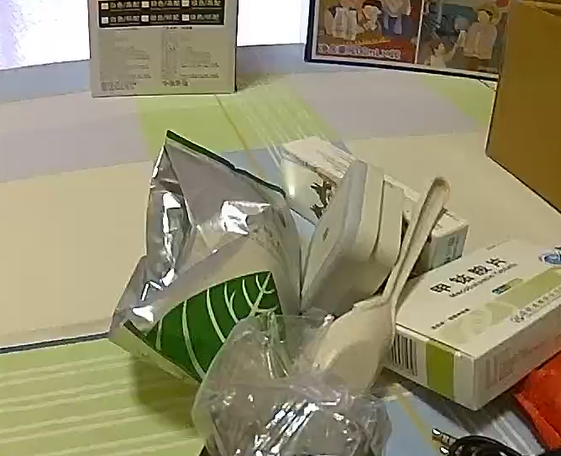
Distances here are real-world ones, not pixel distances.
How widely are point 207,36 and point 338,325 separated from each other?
0.364 metres

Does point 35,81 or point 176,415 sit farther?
point 35,81

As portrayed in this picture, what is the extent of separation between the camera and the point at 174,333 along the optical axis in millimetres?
226

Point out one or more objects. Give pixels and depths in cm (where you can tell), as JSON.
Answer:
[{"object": "crumpled clear plastic package", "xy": [287, 428]}, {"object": "white plug", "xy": [354, 235], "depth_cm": 26.5}, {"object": "white medicine box", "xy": [505, 319], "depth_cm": 24.4}]

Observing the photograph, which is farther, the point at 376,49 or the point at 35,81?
the point at 376,49

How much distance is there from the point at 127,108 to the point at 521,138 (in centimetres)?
31.6

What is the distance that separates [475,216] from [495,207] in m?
0.024

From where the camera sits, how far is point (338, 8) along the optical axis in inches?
24.59

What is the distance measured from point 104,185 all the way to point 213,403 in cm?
28.9

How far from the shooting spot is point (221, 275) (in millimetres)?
250

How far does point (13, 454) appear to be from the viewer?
0.216m

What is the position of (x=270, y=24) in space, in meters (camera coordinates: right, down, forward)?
(-0.023, -0.437, 1.301)

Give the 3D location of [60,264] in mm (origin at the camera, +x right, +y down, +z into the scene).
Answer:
(-119, 18, 326)

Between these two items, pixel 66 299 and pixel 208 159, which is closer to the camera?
pixel 66 299

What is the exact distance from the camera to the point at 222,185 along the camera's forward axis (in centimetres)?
31.5

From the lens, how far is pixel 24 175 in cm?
41.0

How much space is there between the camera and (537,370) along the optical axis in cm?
24.7

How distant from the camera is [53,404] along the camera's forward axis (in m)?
0.241
